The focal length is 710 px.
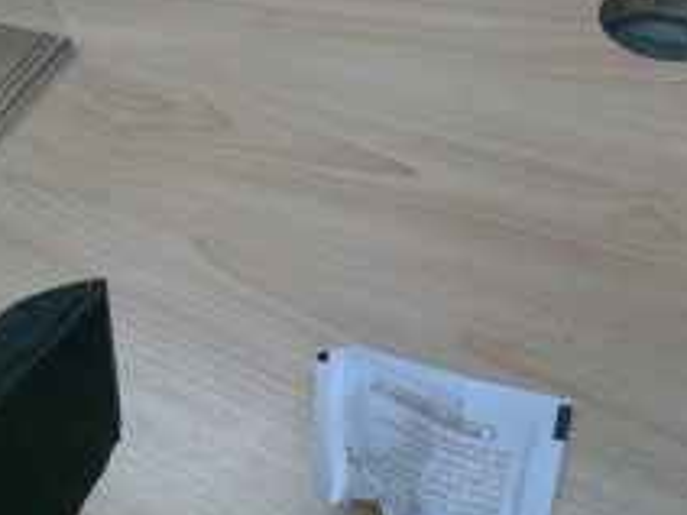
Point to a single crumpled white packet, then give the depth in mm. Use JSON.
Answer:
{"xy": [445, 464], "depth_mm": 176}

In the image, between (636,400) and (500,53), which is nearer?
(636,400)

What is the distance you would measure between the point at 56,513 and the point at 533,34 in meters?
0.242

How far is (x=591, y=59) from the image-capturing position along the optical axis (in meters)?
0.255

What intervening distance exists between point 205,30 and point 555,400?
0.202 m

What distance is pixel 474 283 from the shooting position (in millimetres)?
209

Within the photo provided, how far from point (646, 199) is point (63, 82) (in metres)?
0.222

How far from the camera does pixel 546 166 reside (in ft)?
0.754

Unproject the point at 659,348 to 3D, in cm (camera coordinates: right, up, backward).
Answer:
(8.7, -2.5, -19.1)

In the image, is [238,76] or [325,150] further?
[238,76]

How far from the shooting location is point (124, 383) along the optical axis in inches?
8.02

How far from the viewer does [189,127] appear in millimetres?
259

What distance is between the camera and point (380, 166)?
238 millimetres

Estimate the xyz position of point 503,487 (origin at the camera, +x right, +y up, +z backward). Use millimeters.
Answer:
(39, -57, -172)

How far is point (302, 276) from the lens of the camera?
0.713 feet

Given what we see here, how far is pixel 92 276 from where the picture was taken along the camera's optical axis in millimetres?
227

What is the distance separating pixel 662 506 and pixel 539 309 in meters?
0.060

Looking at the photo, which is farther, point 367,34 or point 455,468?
point 367,34
